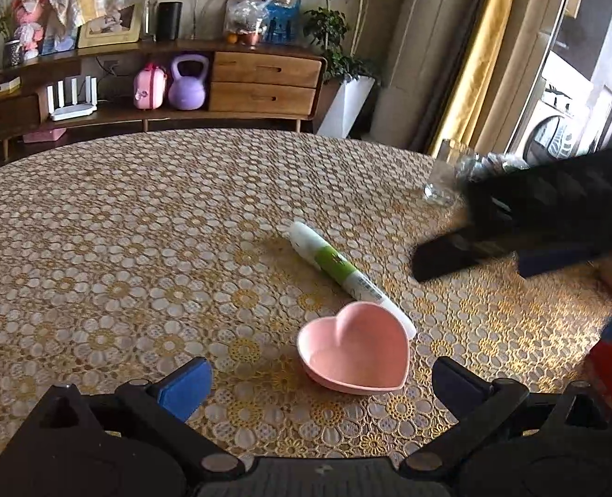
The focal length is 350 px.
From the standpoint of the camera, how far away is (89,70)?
1322 mm

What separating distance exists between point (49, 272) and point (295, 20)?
1.799 m

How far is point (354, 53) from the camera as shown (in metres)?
1.610

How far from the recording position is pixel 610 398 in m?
0.217

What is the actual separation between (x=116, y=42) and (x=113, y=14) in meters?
0.159

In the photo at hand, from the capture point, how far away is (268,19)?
57.72 inches

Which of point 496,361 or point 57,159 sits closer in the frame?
point 496,361

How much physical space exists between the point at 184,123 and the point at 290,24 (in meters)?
0.754

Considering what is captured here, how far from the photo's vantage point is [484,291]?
31.0 centimetres

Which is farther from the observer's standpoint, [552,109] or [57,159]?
[552,109]

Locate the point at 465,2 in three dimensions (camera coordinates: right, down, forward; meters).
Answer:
(0.751, -1.230, 1.253)

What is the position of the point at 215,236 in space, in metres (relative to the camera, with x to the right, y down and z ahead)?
(-0.080, -0.011, 0.300)

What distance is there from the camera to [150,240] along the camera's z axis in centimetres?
28.1

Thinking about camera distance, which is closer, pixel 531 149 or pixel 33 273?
pixel 33 273

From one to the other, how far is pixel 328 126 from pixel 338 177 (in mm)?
1432

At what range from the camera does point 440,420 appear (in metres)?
0.194

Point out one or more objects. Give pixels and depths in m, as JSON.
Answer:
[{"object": "green label", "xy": [346, 269], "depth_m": 0.269}, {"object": "wooden sideboard", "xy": [233, 83], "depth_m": 1.431}, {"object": "pink heart-shaped dish", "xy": [355, 348], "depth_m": 0.222}]

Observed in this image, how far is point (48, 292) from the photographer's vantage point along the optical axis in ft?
0.701
